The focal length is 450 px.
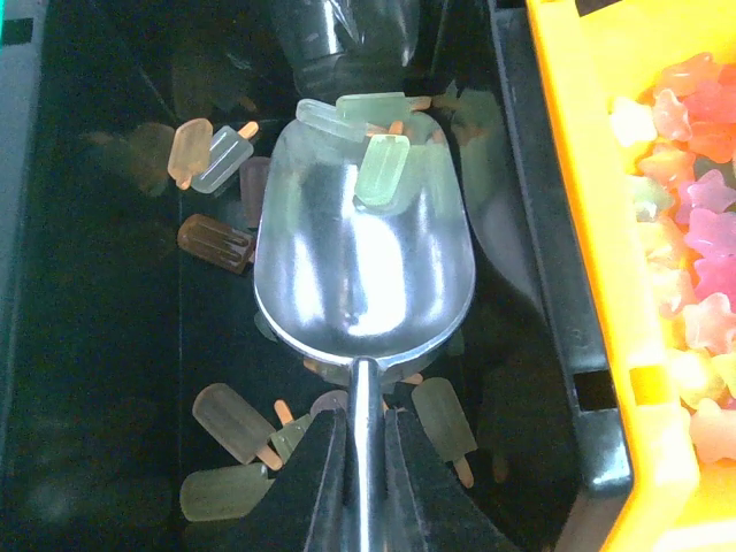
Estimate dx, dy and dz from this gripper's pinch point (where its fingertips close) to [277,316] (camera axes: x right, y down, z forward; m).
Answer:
(-0.022, -0.025, 0.014)

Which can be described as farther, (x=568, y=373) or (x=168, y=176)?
(x=168, y=176)

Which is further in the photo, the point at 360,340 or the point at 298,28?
the point at 298,28

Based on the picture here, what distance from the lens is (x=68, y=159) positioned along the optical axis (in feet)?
0.356

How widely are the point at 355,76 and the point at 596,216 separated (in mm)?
95

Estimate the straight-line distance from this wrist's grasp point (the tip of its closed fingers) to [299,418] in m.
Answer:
0.063

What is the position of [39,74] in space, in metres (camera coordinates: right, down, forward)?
(-0.074, -0.047, 0.101)

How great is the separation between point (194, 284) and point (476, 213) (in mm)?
105

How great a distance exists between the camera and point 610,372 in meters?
0.084

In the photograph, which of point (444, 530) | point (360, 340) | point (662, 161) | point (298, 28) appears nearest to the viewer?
point (444, 530)

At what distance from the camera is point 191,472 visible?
150 mm

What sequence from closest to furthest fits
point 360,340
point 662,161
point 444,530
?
1. point 444,530
2. point 360,340
3. point 662,161

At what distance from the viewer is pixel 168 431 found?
0.483ft

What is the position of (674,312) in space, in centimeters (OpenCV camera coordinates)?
(10.8, 1.2, 15.5)

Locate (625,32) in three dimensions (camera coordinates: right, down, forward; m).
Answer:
(0.094, -0.088, 0.160)

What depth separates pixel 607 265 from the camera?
87 mm

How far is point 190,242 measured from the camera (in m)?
0.165

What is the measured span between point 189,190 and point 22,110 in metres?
0.073

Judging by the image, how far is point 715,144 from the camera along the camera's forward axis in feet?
0.557

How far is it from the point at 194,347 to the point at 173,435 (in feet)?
0.098

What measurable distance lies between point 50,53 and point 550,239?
12.1 centimetres

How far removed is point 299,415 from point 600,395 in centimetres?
10.1

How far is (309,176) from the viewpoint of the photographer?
0.131m

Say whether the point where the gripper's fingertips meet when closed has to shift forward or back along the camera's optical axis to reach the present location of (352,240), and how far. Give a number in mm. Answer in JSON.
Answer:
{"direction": "forward", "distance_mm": 27}

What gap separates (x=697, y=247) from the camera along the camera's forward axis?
6.24 inches

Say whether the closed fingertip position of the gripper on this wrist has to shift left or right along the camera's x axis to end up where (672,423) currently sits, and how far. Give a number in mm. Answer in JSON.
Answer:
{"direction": "right", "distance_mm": 55}

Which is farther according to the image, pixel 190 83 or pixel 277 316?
pixel 190 83
